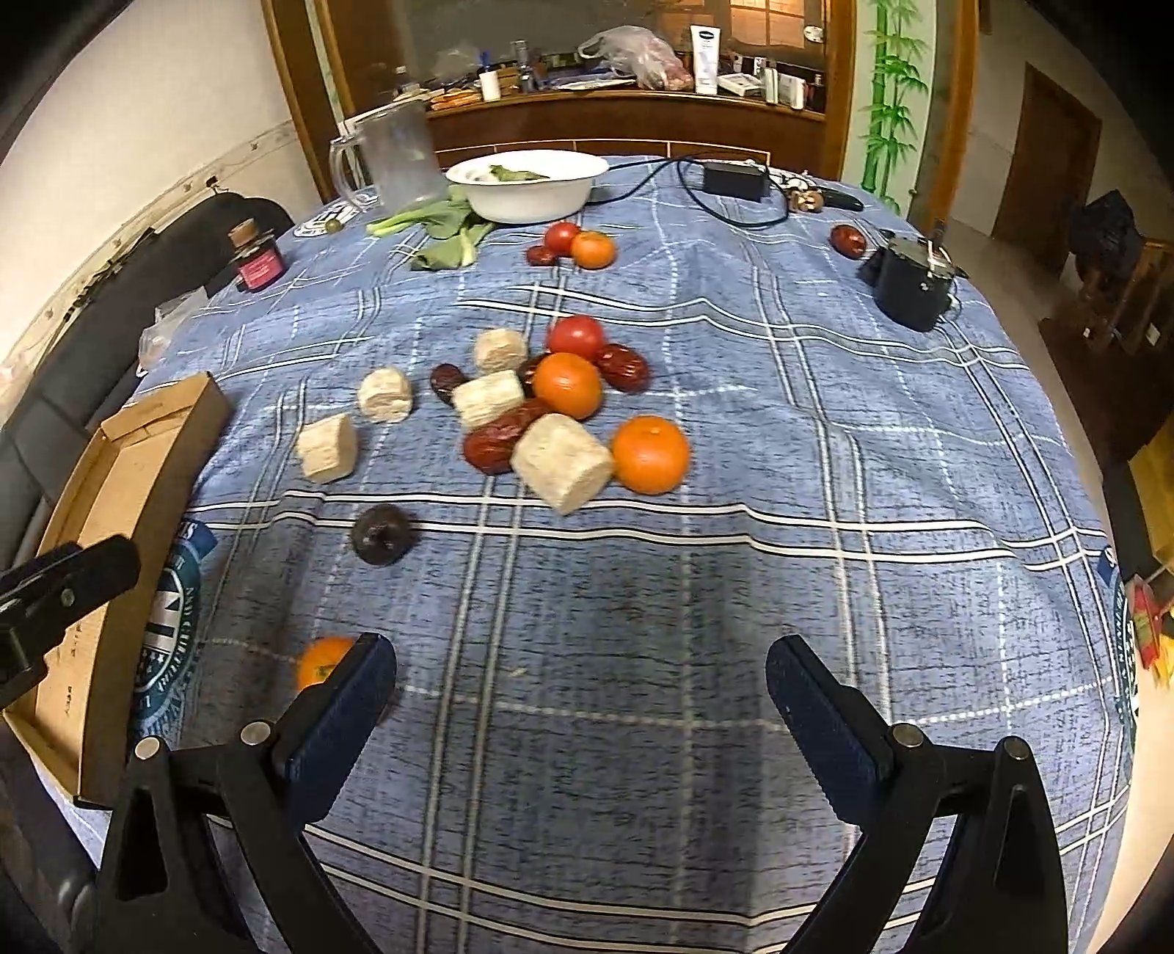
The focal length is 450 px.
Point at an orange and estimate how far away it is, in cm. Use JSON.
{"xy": [650, 448], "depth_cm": 17.7}
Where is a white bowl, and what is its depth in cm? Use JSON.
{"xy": [540, 200], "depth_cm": 32.5}
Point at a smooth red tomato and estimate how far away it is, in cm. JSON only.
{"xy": [580, 336], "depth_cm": 22.5}
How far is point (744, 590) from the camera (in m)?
0.163
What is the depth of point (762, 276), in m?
0.278
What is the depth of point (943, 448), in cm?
18.6
